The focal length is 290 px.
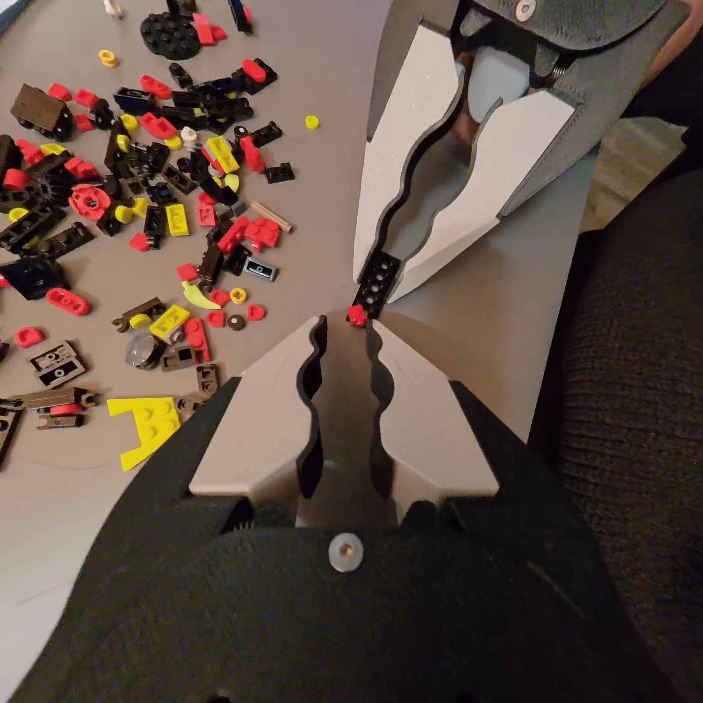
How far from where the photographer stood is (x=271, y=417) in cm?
8.1

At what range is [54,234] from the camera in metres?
0.140

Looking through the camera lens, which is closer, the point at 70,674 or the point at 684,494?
the point at 70,674

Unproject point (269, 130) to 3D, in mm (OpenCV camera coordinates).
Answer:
(-49, -132, 176)

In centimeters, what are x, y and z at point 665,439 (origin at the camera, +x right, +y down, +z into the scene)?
(12.5, 3.5, 11.8)

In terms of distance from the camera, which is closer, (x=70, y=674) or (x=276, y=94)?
(x=70, y=674)

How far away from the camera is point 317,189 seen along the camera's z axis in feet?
0.585

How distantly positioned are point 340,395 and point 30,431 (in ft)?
0.427

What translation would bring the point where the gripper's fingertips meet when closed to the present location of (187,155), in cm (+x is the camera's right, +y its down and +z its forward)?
(-9.2, -9.5, 1.2)

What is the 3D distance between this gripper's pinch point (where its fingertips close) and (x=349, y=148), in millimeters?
123

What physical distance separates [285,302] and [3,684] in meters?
0.174

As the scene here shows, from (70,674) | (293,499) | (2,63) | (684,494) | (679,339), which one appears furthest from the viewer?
(2,63)

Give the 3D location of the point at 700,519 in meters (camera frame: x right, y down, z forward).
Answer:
(0.131, 0.063, 0.111)

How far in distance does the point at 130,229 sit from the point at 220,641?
175mm

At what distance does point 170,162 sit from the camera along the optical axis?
0.531 feet

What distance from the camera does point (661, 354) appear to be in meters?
0.133

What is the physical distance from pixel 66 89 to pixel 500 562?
0.267 metres

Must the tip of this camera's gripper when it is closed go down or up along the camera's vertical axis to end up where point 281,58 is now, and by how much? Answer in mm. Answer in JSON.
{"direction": "up", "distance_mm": 180}

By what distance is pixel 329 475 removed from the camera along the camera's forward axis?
14.2 centimetres

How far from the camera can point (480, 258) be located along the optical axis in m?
0.192

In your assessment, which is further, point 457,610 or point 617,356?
point 617,356

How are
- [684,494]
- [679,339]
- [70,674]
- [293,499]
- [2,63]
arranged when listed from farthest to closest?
[2,63] > [679,339] > [684,494] > [293,499] > [70,674]

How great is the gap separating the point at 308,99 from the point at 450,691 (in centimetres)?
26.2

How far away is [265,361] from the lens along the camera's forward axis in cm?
10.4

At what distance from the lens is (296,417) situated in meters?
0.081

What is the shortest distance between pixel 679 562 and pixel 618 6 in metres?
0.193

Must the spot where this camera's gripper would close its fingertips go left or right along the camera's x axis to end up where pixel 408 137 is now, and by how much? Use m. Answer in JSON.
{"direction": "right", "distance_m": 0.024}
